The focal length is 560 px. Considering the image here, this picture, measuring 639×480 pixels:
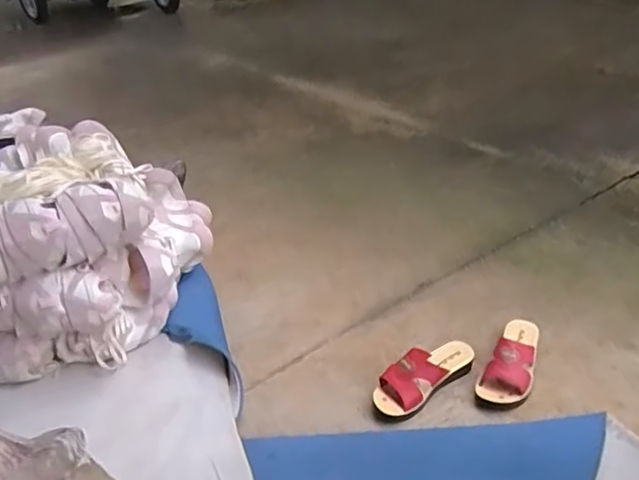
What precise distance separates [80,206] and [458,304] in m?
0.812

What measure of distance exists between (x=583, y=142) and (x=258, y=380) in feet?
4.680

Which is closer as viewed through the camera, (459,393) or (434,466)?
(434,466)

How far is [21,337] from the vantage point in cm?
109.3

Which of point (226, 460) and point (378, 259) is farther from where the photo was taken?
point (378, 259)

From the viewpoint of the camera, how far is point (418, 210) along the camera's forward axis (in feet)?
5.328

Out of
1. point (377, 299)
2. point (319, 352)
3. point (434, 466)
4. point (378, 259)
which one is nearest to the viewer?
point (434, 466)

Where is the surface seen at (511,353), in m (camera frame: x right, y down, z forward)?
(0.343, 0.203, 0.994)

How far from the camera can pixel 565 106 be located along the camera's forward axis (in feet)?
6.416

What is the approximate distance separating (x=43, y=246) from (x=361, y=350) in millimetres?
633

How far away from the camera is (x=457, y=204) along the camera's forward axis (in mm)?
1642

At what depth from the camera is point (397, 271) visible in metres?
1.349

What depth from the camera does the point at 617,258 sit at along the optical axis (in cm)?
135.4

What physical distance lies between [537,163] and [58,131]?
4.660 ft

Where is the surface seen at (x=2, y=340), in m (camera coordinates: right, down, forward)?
(-0.622, 0.196, 1.090)

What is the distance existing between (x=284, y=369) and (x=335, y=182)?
0.799 meters

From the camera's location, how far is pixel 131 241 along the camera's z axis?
1082 mm

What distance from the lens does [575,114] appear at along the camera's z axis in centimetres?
194.3

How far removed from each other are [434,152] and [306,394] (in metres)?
1.137

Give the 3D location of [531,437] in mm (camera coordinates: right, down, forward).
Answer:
(317, 295, 832)

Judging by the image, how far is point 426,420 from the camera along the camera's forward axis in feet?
3.246

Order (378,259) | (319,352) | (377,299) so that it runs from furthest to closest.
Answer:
(378,259)
(377,299)
(319,352)

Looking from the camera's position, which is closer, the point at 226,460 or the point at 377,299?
the point at 226,460
